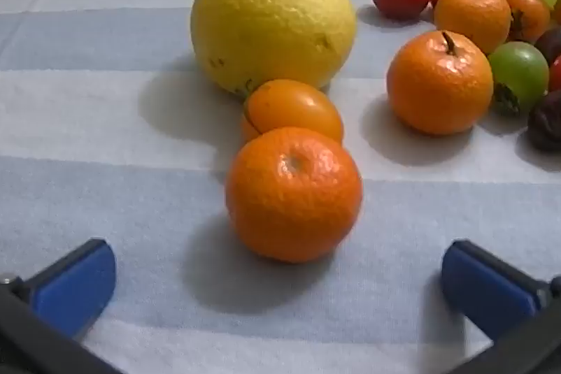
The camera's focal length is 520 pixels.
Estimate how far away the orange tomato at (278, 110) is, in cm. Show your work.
True span ≈ 3.3 cm
Endpoints: (243, 110), (338, 111)
Apparent span = √((338 - 243)² + (111 - 110)²) = 95 px
Depth = focal length · true span / apparent span = 520 · 3.3 / 95 = 18.1 cm
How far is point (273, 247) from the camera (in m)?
0.143
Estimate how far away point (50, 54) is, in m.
0.251
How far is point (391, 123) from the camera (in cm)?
20.9
